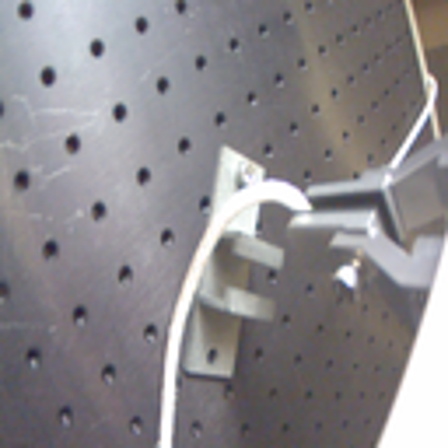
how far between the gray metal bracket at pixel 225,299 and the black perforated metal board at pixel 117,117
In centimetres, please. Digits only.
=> 8.2
